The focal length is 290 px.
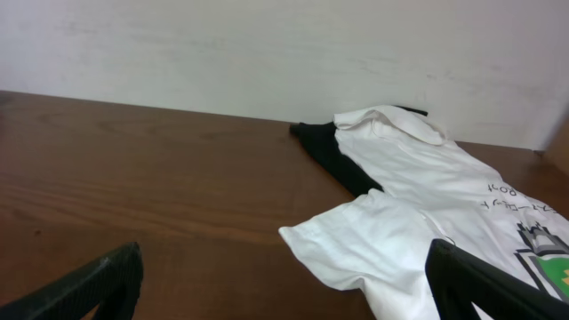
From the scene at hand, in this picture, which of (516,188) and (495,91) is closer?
(516,188)

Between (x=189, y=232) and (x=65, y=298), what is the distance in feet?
0.878

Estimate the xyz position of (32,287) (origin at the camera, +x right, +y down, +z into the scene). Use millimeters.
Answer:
(-217, 112, 249)

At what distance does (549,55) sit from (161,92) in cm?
75.0

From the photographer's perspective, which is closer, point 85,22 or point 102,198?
point 102,198

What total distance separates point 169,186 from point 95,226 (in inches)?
3.86

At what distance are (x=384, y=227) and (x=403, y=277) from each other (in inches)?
2.53

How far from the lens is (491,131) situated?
1.979 feet

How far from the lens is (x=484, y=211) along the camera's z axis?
1.276 ft

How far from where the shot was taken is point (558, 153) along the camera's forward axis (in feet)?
1.903

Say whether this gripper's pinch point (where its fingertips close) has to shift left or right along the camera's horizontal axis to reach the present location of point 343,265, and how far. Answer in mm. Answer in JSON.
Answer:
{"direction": "right", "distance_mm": 65}

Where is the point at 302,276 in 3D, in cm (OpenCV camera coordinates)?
(2.1, 11.8, 28.9)

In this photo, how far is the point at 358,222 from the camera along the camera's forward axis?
0.357 meters

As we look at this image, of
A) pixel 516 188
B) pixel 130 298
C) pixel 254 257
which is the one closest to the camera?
pixel 130 298

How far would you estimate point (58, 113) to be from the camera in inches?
21.33

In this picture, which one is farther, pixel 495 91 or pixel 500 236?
pixel 495 91

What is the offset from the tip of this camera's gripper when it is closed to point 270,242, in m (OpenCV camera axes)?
(-0.012, 0.058, 0.228)

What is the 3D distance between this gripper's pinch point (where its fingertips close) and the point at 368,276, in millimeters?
213

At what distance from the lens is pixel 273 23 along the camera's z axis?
52.2 cm

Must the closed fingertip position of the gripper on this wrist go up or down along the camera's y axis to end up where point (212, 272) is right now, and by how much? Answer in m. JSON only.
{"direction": "down", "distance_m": 0.076}

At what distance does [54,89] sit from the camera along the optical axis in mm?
613

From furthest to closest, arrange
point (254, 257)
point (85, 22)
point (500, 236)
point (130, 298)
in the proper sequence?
1. point (85, 22)
2. point (500, 236)
3. point (254, 257)
4. point (130, 298)

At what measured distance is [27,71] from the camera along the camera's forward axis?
0.597 meters

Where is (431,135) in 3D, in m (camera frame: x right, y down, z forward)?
(0.302, -0.047, 0.579)

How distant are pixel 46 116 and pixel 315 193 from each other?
1.675 feet

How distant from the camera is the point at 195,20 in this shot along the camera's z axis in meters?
0.527

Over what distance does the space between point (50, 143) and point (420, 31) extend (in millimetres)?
650
